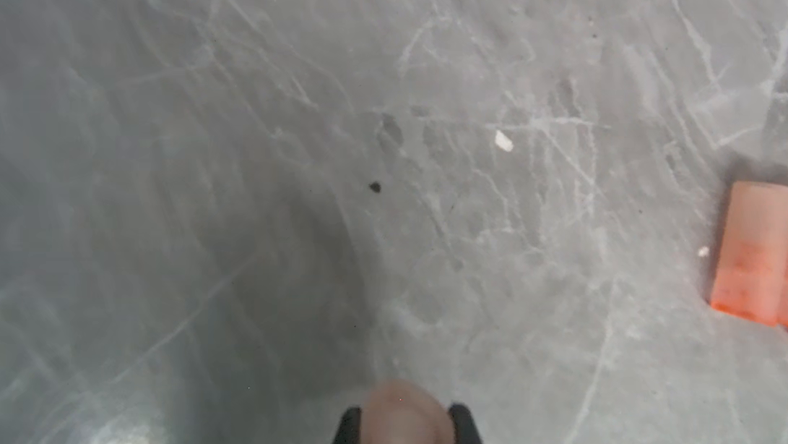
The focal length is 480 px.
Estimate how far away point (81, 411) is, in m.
0.101
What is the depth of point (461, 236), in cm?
12.3
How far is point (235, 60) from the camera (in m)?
0.112
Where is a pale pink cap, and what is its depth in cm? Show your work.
Position in the image: (754, 248)
Edges: (742, 317), (765, 184)
Apparent size = √((765 - 742)² + (317 - 184)²) = 135 px
Real size ≈ 3.5 cm
Depth = focal length · real size / apparent size = 480 · 3.5 / 135 = 12.4 cm
